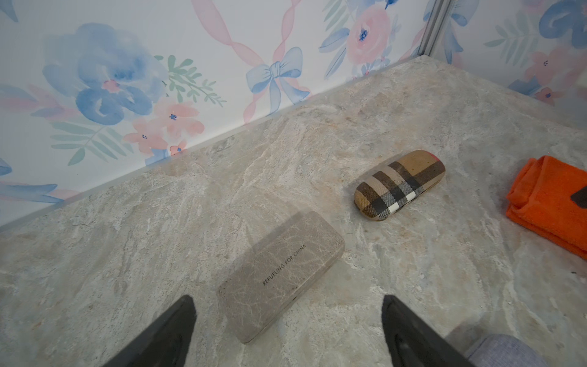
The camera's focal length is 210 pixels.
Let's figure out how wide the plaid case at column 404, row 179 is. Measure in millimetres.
60 mm

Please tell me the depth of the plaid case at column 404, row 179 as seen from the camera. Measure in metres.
0.312 m

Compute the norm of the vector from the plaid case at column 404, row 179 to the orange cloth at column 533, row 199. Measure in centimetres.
16.4 cm

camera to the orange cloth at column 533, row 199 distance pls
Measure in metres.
0.281 m

